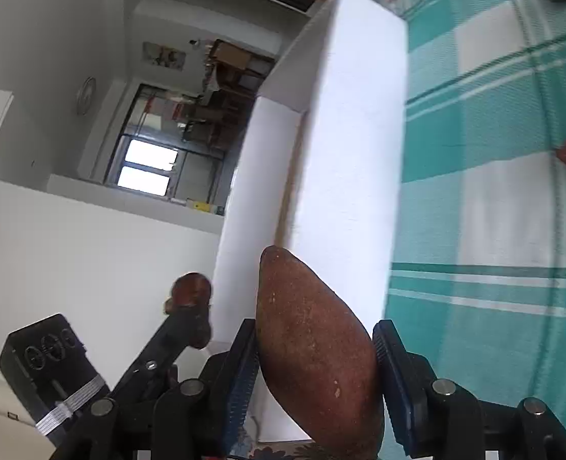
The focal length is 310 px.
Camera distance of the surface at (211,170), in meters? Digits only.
5.545
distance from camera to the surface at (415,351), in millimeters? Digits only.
216
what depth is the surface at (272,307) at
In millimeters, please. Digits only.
105
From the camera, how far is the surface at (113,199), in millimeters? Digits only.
2937
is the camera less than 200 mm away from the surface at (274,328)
Yep
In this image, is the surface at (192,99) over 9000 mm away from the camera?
Nope
